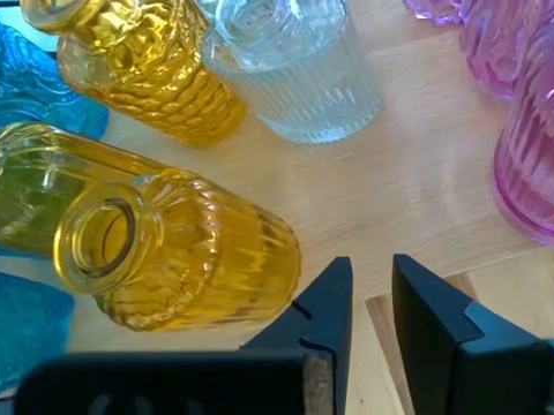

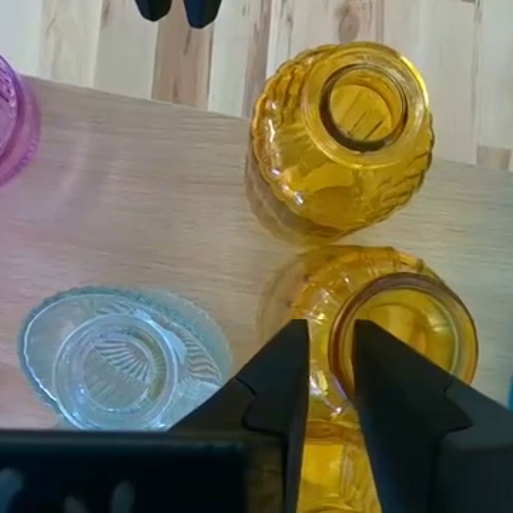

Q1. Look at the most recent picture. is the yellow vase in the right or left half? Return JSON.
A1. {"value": "right"}

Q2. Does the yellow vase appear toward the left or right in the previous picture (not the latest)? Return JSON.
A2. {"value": "left"}

